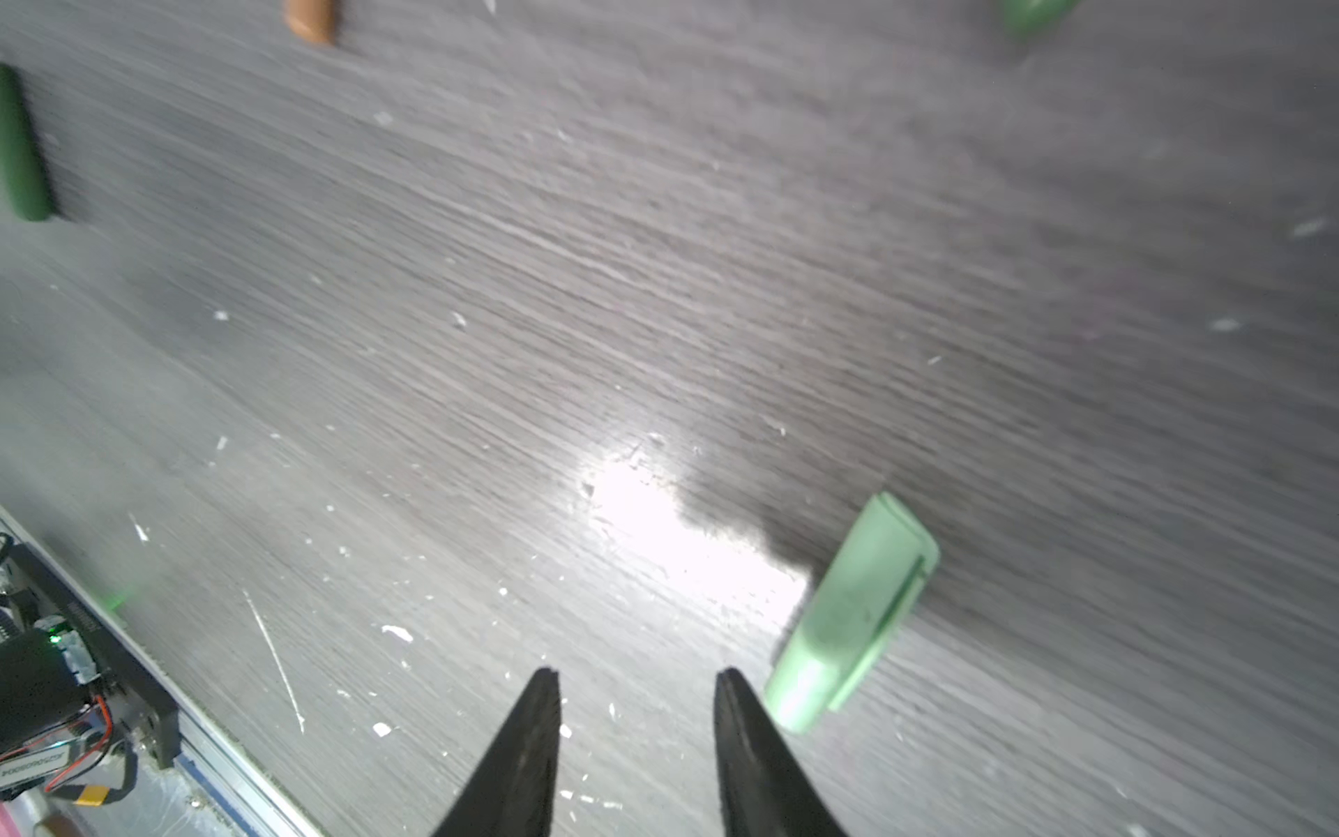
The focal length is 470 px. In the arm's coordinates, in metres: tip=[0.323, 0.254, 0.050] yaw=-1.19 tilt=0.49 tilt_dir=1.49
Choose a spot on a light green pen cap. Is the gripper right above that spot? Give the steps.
Light green pen cap: pixel (855, 612)
Going straight down, the gripper lands at: (693, 588)
Error right in the picture ≈ 0.040 m
Error up in the picture ≈ 0.008 m (measured in the arm's xy plane; from this camera angle, the point appears below the landing spot)
Picture right, in the arm's axes = (cos(yaw), sin(yaw)) = (cos(-1.19), sin(-1.19)) = (0.372, -0.928)
Picture up, in the arm's axes = (-sin(yaw), cos(yaw)) = (0.928, 0.372)
Move = error right × picture right + error up × picture up = 0.040 × (0.372, -0.928) + 0.008 × (0.928, 0.372) = (0.022, -0.034) m
Target = tip + move = (0.323, 0.254) + (0.022, -0.034) = (0.345, 0.220) m
Distance to move = √(0.022² + (-0.034)²) = 0.040 m
Lined up (within 0.02 m)? 0.040 ≥ 0.02, so no
